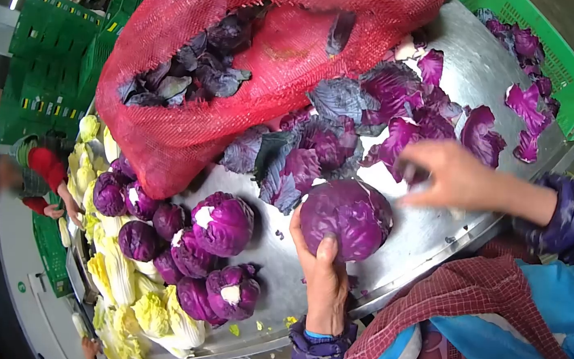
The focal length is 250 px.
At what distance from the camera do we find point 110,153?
0.662 m

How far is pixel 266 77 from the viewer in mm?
484

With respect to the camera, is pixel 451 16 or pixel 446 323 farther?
pixel 451 16

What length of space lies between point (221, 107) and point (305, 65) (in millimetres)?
183

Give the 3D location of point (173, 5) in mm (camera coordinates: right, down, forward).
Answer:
(-226, -302, 344)

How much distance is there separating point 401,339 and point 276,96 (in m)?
0.390

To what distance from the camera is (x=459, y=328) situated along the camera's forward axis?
0.510 feet

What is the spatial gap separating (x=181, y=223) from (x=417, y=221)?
0.492 m

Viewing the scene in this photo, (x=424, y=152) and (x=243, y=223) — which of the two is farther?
(x=243, y=223)

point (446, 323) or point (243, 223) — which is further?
point (243, 223)

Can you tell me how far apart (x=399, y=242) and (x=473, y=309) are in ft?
0.756

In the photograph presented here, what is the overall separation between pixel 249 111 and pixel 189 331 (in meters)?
0.544

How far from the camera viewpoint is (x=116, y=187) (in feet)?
1.762

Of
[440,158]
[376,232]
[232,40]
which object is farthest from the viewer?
[232,40]

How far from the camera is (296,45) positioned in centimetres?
46.3

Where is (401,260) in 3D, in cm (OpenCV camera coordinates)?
(19.1, 14.4, 38.6)

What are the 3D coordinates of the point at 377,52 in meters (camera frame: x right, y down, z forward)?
(0.141, -0.206, 0.351)

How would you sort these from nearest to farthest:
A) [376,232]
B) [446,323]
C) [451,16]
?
[446,323] < [376,232] < [451,16]

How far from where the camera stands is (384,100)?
0.381 meters

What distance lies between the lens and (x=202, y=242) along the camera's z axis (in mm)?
431

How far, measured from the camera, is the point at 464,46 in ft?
1.068

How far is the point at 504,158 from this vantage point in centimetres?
30.6

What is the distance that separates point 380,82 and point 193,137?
338 mm
